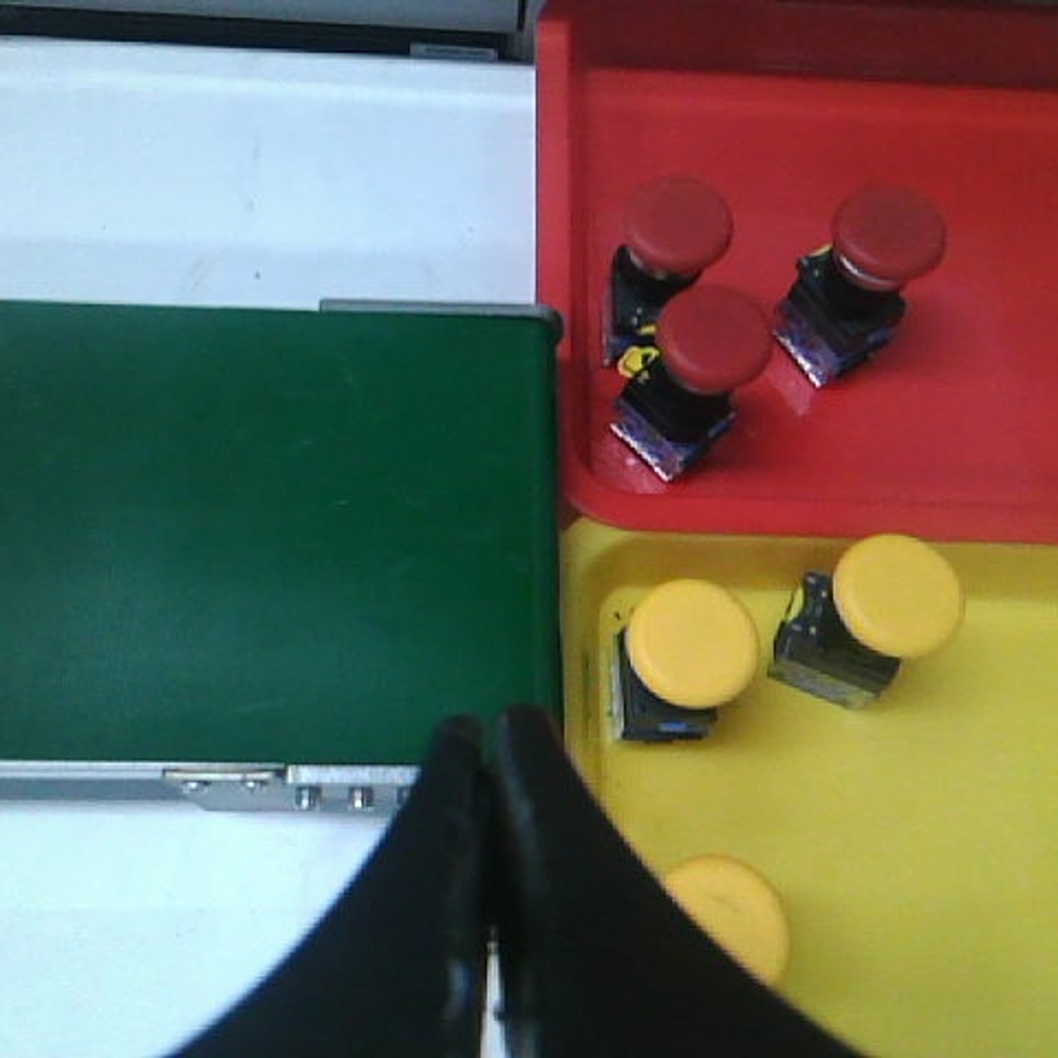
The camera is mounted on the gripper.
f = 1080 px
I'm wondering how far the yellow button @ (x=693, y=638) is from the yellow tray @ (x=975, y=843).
roughly 13.9cm

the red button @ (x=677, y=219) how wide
roughly 3.5cm

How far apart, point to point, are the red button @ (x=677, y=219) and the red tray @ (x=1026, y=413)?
roughly 17.1cm

